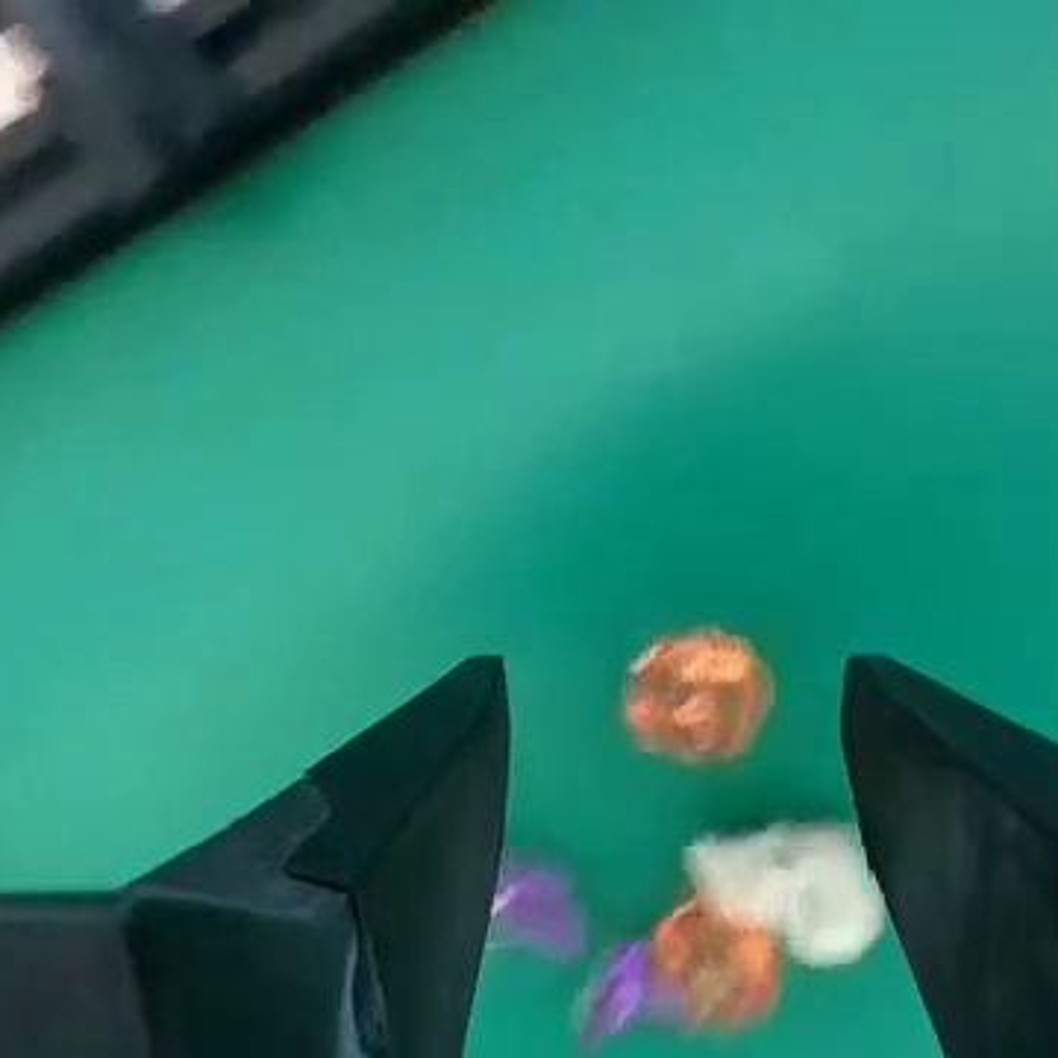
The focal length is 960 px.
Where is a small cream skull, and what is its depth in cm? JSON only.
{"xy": [786, 880], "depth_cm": 15.5}
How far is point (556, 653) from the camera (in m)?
0.159
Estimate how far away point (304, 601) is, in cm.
16.0
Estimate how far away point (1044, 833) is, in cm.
6.6
